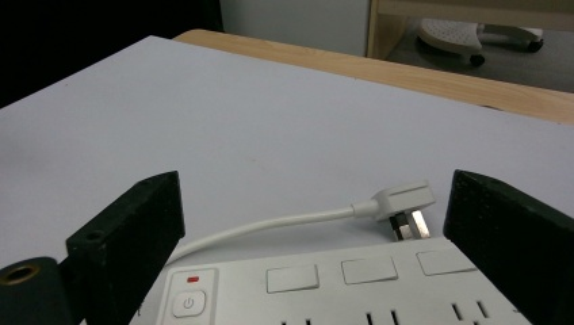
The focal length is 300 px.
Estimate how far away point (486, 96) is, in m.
0.34
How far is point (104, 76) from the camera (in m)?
0.44
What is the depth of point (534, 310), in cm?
6.8
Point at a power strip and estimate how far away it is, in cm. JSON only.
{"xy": [405, 282], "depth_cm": 15.9}
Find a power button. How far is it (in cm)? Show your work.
Position in the image: (190, 299)
Edges: (174, 305), (205, 301)
Size in pixels = √((205 - 174)² + (305 - 301)²) = 31 px
Real size ≈ 1.7 cm
Depth = focal length · real size / size in pixels = 300 · 1.7 / 31 = 16.5 cm
